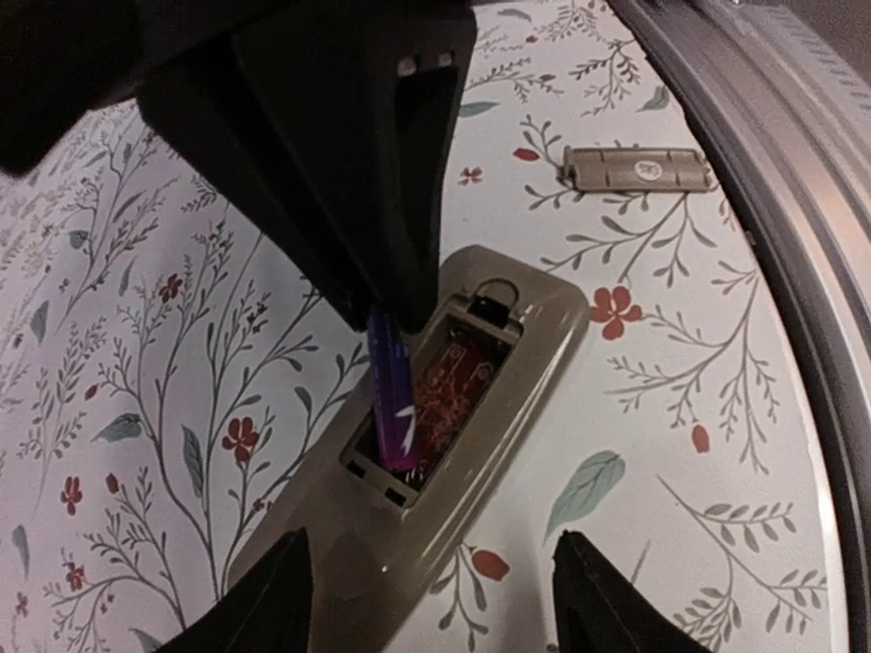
Question: Which direction, up or down in its own view, must the hand go to point right at the dark purple battery at (388, 350)?
Answer: up

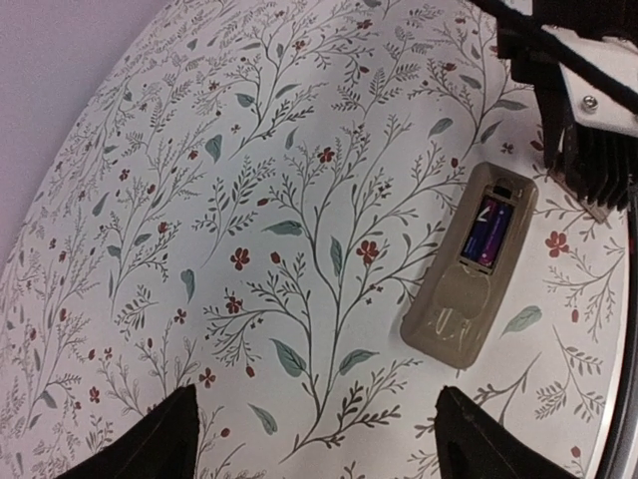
Question: Which direction, up or down in its own view, must the hand go to point right at the battery at (499, 224)?
Answer: up

